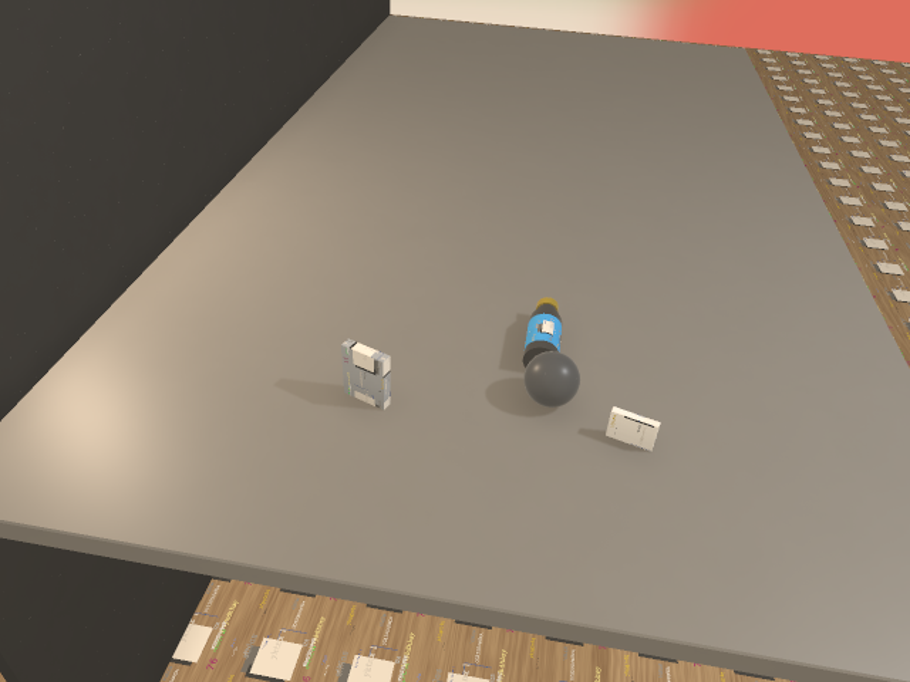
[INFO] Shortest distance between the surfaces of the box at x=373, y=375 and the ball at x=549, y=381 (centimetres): 15.8
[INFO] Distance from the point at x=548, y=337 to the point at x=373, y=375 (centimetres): 22.9
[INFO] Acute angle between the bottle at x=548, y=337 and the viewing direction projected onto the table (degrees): 8
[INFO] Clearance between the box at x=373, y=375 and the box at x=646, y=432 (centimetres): 25.4
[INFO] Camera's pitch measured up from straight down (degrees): 52
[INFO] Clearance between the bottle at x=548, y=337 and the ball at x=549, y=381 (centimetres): 1.1
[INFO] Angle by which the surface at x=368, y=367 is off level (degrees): 90
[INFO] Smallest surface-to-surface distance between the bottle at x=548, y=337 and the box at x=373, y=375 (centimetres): 17.4
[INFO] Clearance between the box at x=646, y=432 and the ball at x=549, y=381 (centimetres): 4.8
